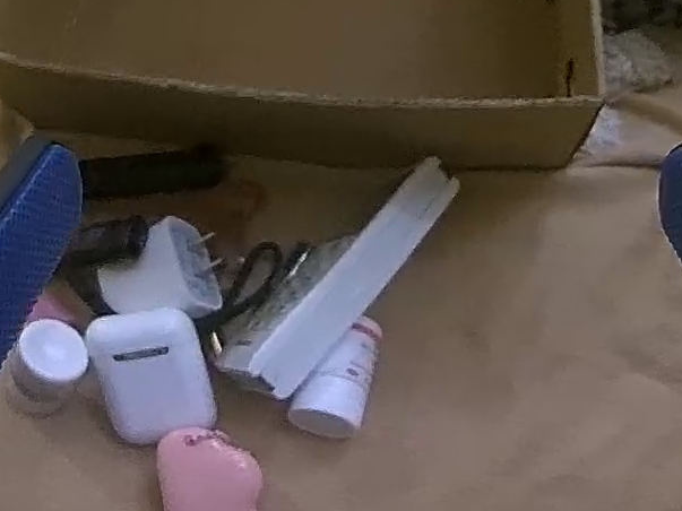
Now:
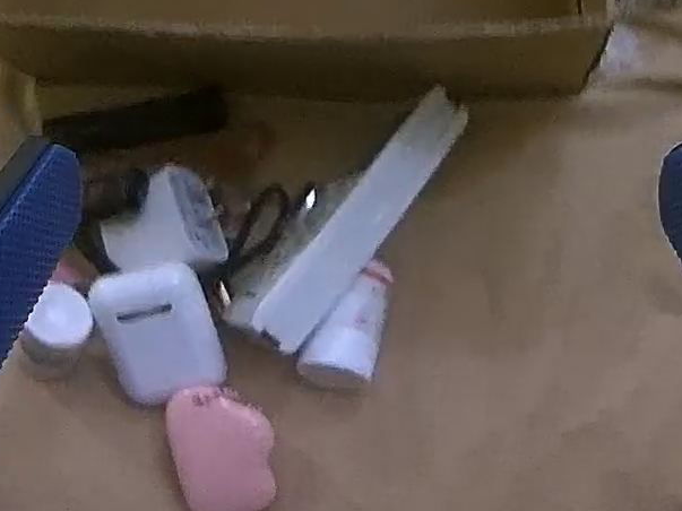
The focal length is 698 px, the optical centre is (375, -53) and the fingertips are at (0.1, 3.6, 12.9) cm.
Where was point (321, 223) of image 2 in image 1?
[316, 278]
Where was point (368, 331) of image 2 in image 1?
[357, 382]
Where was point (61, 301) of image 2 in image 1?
[57, 337]
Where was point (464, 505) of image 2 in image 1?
out of view
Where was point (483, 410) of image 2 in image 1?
[464, 459]
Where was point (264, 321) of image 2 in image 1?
[259, 367]
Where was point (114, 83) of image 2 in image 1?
[113, 134]
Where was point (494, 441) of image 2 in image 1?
[474, 488]
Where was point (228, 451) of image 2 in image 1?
[217, 490]
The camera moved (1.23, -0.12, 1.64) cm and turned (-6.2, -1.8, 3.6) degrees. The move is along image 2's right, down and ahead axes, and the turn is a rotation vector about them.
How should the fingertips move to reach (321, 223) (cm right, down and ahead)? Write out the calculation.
Same point in image 1: (316, 278)
Lens distortion: noticeable, but triangulation still works here
Without the rotation = (316, 278) rotated by (6.2, 1.8, -3.6) degrees = (358, 191)
Shift in x = 358 - 321 = 37 px
Pixels from centre = 358 - 375 = -17 px
Depth = (focal length * move right - pixels from centre * move ahead) / shift = (698 * 1.23 - (-17) * 1.64) / 37 = (858.54 - (-27.88)) / 37 = 886.42 / 37 = 24.0 cm
Right of the camera: about -2.0 cm
Down from the camera: about 10.1 cm
Offset = (right, down, depth) - fingertips = (-2.0, 10.1, 24.0) - (0.1, 3.6, 12.9) = (-2.1, 6.5, 11.1) cm
If I closed now, would that point be between the fingertips? no
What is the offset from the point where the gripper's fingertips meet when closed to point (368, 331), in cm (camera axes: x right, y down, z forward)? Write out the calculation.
Same point in image 1: (357, 382)
Lens distortion: too large to triangulate
Depth: about 22.1 cm
Right of the camera: about -0.3 cm
Down from the camera: about 13.7 cm
Offset = (right, down, depth) - fingertips = (-0.3, 13.7, 22.1) - (0.1, 3.6, 12.9) = (-0.4, 10.1, 9.2) cm
If I closed now, would that point be between the fingertips? no
